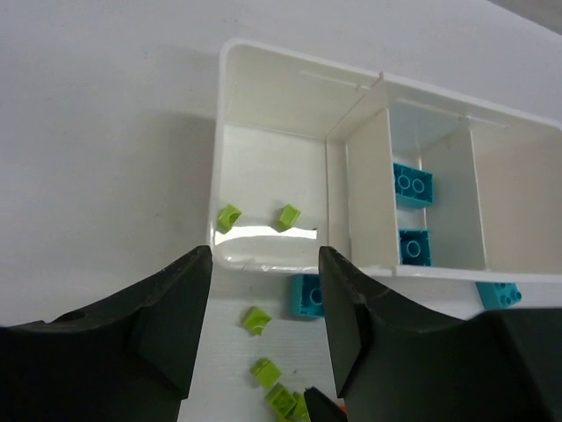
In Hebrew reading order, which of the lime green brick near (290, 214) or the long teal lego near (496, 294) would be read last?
The lime green brick.

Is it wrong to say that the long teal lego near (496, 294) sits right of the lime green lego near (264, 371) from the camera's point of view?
No.

